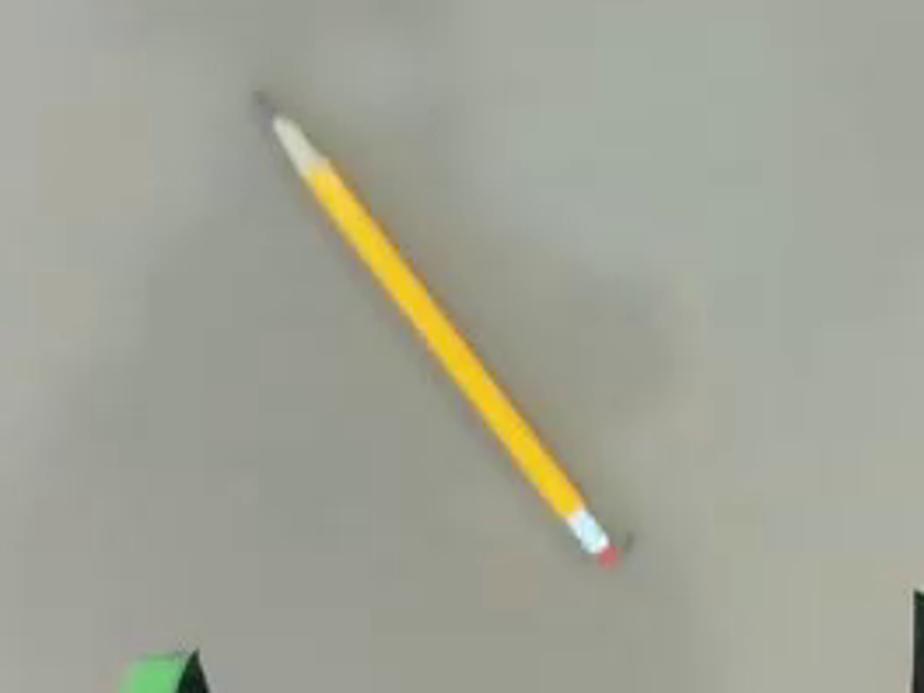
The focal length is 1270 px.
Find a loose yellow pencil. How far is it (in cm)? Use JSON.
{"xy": [442, 337], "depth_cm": 33.9}
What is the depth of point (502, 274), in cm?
34.5
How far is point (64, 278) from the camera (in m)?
0.335
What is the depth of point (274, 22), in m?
0.330
